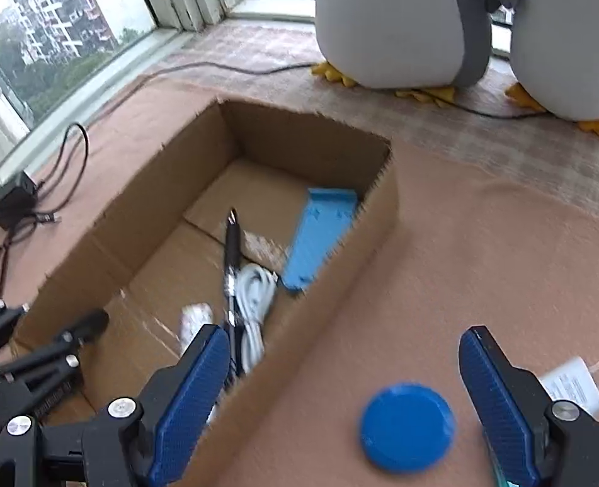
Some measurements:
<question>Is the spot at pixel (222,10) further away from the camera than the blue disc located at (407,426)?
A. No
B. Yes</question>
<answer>B</answer>
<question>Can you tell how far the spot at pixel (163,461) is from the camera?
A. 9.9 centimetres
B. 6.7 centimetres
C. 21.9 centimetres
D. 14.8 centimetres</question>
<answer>B</answer>
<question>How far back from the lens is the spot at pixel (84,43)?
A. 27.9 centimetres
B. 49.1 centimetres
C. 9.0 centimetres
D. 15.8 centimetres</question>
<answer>B</answer>
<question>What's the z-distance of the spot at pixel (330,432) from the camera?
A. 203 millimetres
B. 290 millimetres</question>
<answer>A</answer>
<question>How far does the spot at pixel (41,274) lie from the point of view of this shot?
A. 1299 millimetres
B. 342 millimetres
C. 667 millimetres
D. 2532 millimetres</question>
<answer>B</answer>
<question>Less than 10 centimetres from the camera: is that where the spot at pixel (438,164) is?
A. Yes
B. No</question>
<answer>B</answer>
